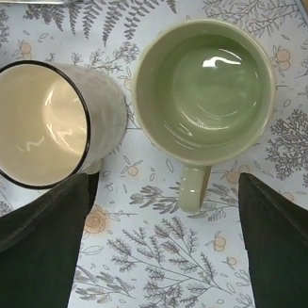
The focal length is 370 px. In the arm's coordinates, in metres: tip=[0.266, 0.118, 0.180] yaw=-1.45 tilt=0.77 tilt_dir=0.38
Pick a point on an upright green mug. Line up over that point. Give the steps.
Upright green mug: pixel (204, 91)
Where the gripper would land: (212, 130)
Gap right in the picture ≈ -0.007 m
Gap up in the picture ≈ 0.031 m
Picture right, in the arm's axes = (cos(yaw), sin(yaw)) = (cos(-1.45), sin(-1.45)) = (0.121, -0.993)
Picture up, in the arm's axes = (-sin(yaw), cos(yaw)) = (0.993, 0.121)
Move = gap right * picture right + gap up * picture up = -0.007 * (0.121, -0.993) + 0.031 * (0.993, 0.121) = (0.030, 0.011) m
New position = tip + move = (0.266, 0.118) + (0.030, 0.011) = (0.296, 0.129) m
Length of the move = sqrt(0.030^2 + 0.011^2) = 0.032 m
Lined up already (within 0.02 m)? 0.032 >= 0.02, so no
